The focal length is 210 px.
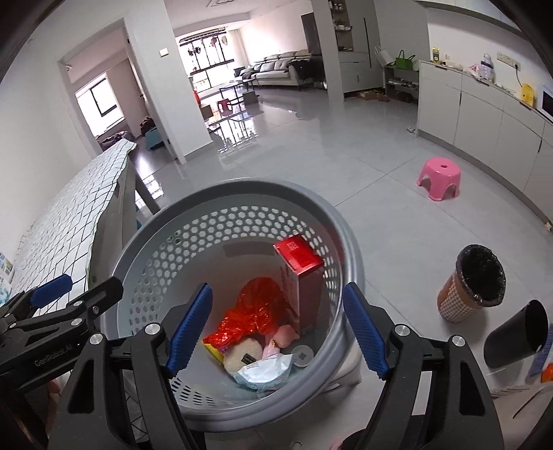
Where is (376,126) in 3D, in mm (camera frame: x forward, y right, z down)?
(1896, 1068, -1185)

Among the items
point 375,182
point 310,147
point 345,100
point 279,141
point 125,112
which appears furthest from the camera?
point 125,112

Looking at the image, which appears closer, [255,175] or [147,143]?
[255,175]

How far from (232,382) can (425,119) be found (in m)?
2.33

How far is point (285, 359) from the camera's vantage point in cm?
27.9

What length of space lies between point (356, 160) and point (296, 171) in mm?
490

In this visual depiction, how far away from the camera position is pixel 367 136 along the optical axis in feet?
5.75

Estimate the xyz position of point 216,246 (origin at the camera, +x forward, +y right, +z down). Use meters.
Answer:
(0.314, -0.093, 0.015)

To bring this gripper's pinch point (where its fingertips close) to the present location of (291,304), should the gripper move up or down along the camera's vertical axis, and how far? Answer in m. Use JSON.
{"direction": "down", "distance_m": 0.061}

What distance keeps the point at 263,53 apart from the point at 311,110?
402.4 centimetres

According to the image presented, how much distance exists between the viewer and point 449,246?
876mm

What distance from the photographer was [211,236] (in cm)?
30.2

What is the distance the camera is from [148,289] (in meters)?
0.24

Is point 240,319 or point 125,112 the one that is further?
point 125,112

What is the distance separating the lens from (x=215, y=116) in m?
3.25

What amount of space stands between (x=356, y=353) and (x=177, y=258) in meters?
0.34

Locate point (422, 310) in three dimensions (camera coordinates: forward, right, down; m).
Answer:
(0.731, 0.634, 0.324)

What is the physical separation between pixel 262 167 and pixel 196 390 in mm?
1686

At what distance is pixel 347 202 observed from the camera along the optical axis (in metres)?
1.23

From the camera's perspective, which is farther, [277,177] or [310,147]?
[310,147]

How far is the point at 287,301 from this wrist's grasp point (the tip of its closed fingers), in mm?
190

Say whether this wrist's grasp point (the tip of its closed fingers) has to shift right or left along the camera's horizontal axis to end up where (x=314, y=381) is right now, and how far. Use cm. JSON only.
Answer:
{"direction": "right", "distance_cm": 2.0}

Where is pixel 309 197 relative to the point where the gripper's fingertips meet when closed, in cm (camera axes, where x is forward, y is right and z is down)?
(7.7, 3.0, -7.5)

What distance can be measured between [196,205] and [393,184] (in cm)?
137.2

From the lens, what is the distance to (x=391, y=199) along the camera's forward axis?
117.8cm

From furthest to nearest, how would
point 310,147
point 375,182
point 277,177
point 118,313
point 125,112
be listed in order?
1. point 125,112
2. point 310,147
3. point 277,177
4. point 375,182
5. point 118,313

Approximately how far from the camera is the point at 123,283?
7.82 inches
